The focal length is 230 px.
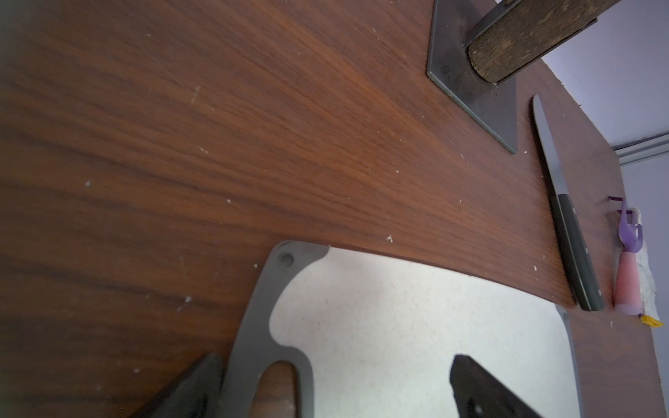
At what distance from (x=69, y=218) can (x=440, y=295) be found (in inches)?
7.47

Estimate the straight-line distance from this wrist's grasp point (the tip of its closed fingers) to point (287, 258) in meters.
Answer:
0.05

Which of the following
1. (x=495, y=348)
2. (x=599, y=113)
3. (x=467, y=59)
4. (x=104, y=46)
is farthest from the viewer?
(x=599, y=113)

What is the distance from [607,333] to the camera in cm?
31.4

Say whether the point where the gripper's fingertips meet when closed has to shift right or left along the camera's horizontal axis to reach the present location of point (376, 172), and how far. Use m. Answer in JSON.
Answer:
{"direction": "right", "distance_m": 0.028}

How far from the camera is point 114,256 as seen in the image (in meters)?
0.09

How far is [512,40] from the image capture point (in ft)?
0.69

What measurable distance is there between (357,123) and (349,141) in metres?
0.01

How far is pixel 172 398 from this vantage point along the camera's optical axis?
6.9 cm

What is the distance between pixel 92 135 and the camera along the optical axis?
89 millimetres

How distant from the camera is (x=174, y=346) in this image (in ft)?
0.30

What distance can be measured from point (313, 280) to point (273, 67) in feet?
0.37

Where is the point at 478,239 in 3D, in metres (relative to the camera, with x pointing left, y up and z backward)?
(-0.123, -0.013, -0.202)

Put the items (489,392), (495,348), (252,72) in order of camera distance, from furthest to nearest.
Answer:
(495,348), (252,72), (489,392)

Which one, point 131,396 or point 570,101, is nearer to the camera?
point 131,396

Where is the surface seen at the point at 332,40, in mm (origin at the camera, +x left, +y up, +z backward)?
(1, 115, -158)

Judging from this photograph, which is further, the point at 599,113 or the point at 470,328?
the point at 599,113

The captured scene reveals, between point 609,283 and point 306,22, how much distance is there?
518 millimetres

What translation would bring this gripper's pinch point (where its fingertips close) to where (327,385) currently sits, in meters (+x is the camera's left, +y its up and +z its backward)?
(0.004, -0.022, -0.017)

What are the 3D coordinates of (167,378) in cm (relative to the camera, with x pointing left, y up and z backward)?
(6.3, -5.4, -8.8)

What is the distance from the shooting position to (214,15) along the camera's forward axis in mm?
120

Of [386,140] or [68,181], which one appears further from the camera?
[386,140]

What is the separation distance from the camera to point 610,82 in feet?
1.46

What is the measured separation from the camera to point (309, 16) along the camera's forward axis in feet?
0.50

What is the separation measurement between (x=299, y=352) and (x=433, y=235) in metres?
0.12

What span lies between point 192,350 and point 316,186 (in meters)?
0.09

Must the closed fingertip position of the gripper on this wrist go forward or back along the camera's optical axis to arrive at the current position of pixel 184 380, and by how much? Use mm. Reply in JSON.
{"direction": "back", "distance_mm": 19}
